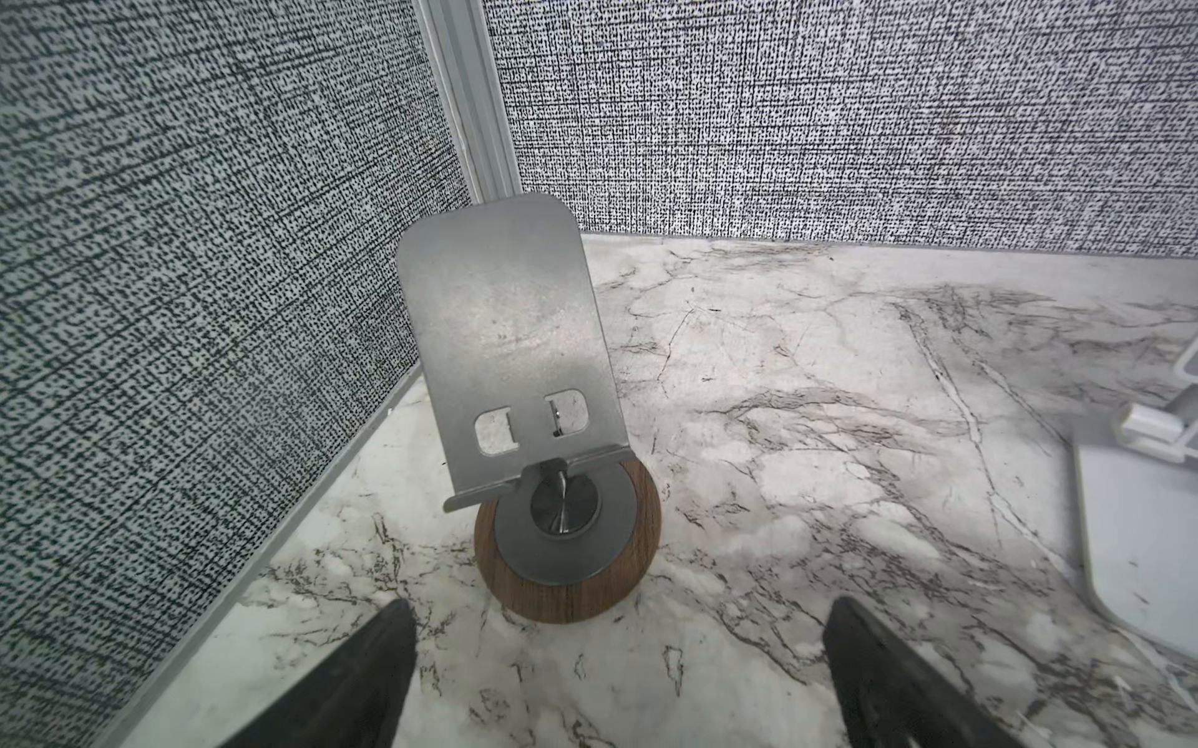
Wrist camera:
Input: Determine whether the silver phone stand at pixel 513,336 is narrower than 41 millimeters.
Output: No
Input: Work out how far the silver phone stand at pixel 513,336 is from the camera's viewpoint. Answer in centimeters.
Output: About 16 centimeters
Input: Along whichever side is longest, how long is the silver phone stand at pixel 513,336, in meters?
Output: About 0.16 meters
